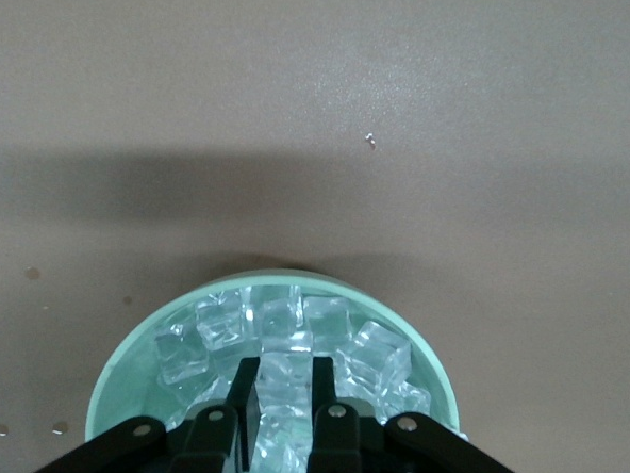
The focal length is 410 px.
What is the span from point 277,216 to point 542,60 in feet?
0.432

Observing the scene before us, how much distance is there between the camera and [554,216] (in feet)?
0.621

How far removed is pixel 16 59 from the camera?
0.163 metres

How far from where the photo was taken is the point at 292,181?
0.591 feet

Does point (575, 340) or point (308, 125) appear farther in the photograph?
point (575, 340)

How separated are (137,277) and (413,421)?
0.443 feet

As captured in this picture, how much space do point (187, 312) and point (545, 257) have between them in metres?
0.163

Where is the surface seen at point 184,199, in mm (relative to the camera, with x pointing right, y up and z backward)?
(-57, 16, -180)

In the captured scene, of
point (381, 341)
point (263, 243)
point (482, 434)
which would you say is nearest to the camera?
point (381, 341)

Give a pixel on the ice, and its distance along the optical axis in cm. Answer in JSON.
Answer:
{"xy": [279, 340], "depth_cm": 16.7}

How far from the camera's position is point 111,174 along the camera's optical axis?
0.176 metres

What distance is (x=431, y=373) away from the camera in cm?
14.7

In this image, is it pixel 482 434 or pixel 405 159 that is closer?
pixel 405 159

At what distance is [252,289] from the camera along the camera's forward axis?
0.536 feet

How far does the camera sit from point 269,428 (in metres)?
0.168

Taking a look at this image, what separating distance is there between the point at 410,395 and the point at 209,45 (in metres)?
0.163

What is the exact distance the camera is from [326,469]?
0.288 ft

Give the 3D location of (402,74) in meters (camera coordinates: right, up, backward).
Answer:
(0.037, 0.068, -0.172)
